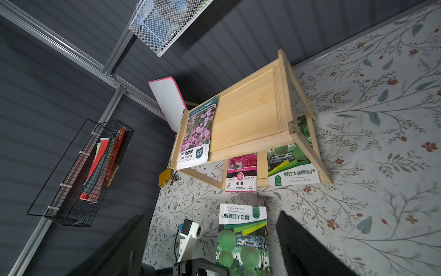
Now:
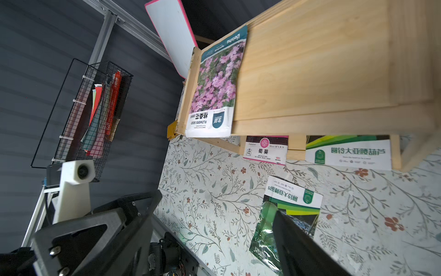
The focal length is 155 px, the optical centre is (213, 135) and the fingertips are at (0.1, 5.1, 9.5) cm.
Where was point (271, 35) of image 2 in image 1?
[229, 102]
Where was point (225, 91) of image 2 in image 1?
[204, 134]
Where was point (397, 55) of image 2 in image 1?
[278, 110]
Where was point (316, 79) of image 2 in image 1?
[250, 123]
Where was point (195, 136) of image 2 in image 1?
[184, 167]
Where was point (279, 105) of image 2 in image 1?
[233, 139]
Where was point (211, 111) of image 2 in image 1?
[195, 148]
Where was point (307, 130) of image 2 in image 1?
[248, 151]
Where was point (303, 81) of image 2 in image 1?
[245, 124]
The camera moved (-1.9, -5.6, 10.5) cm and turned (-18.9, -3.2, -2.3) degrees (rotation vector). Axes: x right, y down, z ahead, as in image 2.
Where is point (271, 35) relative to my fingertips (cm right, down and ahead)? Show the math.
Match in image 1: (229, 102)
Lens distortion: small
Corrected for the turn = (229, 102) rotated by (18.9, 3.2, 2.3) degrees = (243, 43)
Shift in x = 243 - 271 = -28 px
Pixels from centre = 243 - 213 = 30 px
Depth = (focal length · move right - pixels from centre · move ahead) / shift = (155 · (-1.9) - 30 · 10.5) / (-28) = (-294.5 - 315) / (-28) = -609.5 / (-28) = 21.8 cm
Right of the camera ≈ 8.2 cm
Down from the camera ≈ -13.1 cm
From the fingertips = (right, down, depth) - fingertips = (8.2, -13.1, 21.8) - (0.1, 5.1, 9.5) = (8.1, -18.2, 12.3) cm
Would closing now pinch that exact spot? no
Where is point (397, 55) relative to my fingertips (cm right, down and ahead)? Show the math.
Match in image 1: (278, 110)
Lens distortion: small
Corrected for the turn = (278, 110) rotated by (18.9, 3.2, 2.3) degrees = (299, 54)
Shift in x = 299 - 397 = -98 px
Pixels from centre = 299 - 213 = 86 px
Depth = (focal length · move right - pixels from centre · move ahead) / shift = (155 · (-1.9) - 86 · 10.5) / (-98) = (-294.5 - 903) / (-98) = -1197.5 / (-98) = 12.2 cm
Right of the camera ≈ 14.5 cm
Down from the camera ≈ -5.9 cm
From the fingertips = (right, down, depth) - fingertips = (14.5, -5.9, 12.2) - (0.1, 5.1, 9.5) = (14.4, -11.0, 2.7) cm
Would closing now pinch that exact spot? no
